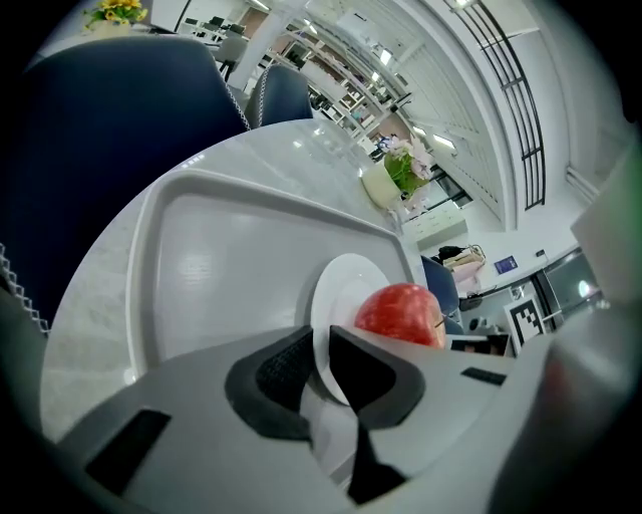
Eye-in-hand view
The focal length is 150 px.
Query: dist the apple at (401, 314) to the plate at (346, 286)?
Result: approximately 0.060 m
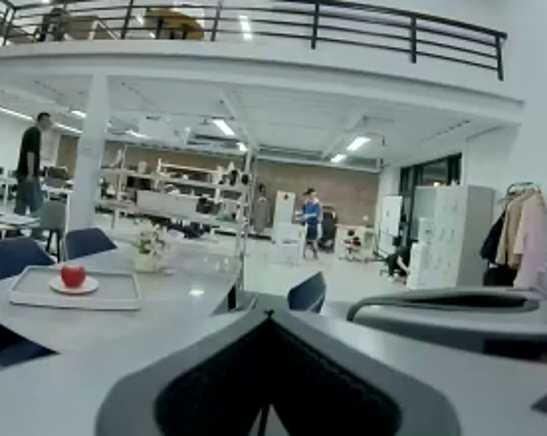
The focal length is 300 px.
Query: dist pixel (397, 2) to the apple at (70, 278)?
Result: approximately 4.522 m
